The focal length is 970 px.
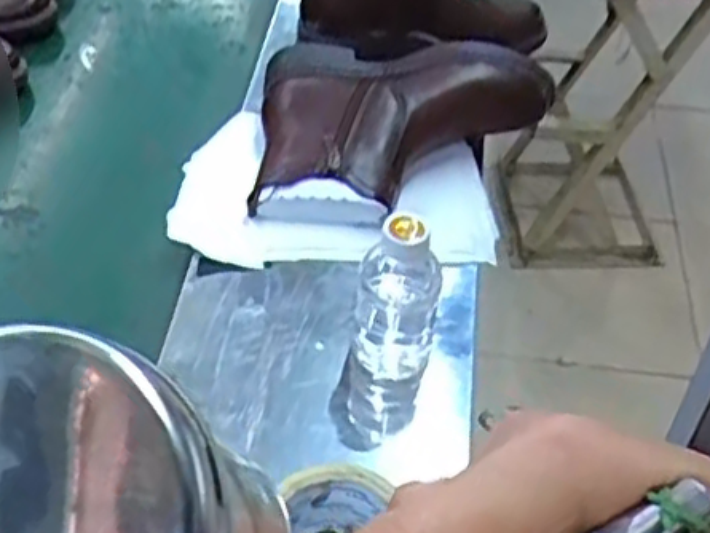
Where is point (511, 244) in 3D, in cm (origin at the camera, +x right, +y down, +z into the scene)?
(37.3, -5.1, 231.5)

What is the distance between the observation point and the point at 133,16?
117.5 cm

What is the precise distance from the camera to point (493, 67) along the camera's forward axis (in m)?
0.924

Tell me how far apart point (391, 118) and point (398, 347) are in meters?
0.264

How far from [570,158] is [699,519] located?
213.6 cm

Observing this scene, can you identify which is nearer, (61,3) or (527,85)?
(527,85)

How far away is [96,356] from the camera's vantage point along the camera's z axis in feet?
0.432

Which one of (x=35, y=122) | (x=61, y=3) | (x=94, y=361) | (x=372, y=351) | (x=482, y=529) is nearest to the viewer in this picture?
(x=94, y=361)

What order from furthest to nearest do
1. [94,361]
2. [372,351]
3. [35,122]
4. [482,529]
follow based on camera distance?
1. [35,122]
2. [372,351]
3. [482,529]
4. [94,361]

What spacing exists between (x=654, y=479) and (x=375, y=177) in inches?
26.34

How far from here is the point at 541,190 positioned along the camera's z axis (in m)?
2.303

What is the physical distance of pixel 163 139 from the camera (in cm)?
97.0

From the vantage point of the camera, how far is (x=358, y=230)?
83.5 centimetres

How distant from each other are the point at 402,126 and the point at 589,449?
2.252 feet

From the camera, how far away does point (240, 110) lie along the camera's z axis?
0.984 meters

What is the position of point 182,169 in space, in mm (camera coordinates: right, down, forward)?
(-162, -91, 912)

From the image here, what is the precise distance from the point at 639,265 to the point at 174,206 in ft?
4.637

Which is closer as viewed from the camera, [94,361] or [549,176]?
[94,361]

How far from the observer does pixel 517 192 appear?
2.342m

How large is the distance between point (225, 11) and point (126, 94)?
9.17 inches

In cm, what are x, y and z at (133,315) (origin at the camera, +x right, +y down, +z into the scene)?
(-18.0, 4.0, 79.0)

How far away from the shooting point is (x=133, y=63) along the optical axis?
1.110m

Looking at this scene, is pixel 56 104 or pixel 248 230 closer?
pixel 248 230
